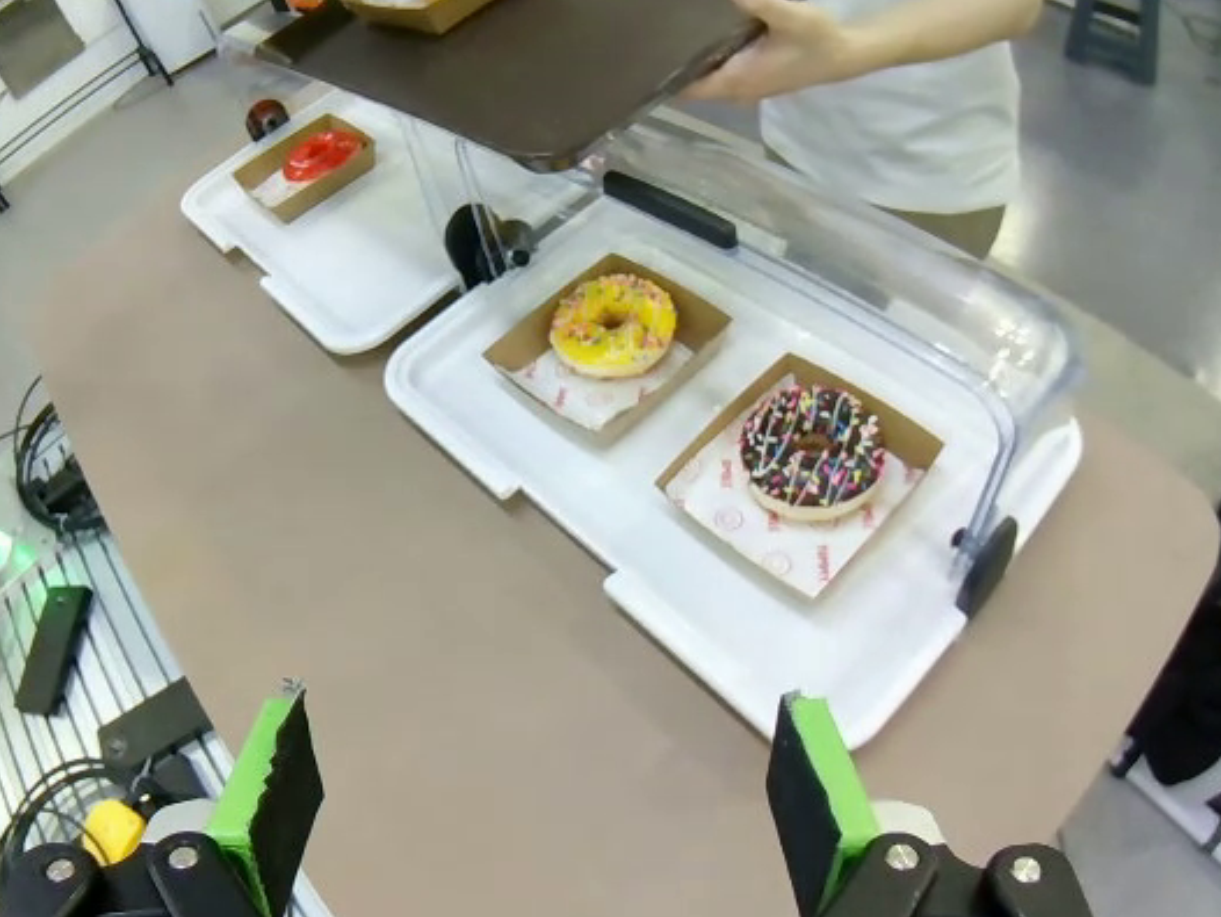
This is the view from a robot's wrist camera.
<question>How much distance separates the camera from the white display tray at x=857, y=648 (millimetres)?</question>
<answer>447 mm.</answer>
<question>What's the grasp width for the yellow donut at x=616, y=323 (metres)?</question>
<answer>0.090 m.</answer>
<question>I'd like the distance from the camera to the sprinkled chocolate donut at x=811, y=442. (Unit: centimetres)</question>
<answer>49.9 cm.</answer>
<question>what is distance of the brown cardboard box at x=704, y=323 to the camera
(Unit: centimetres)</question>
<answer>60.0 cm.</answer>
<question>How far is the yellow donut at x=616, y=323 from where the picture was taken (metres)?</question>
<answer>0.622 m.</answer>
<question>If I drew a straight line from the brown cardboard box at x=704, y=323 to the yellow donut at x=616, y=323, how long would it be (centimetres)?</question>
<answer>6.7 cm.</answer>
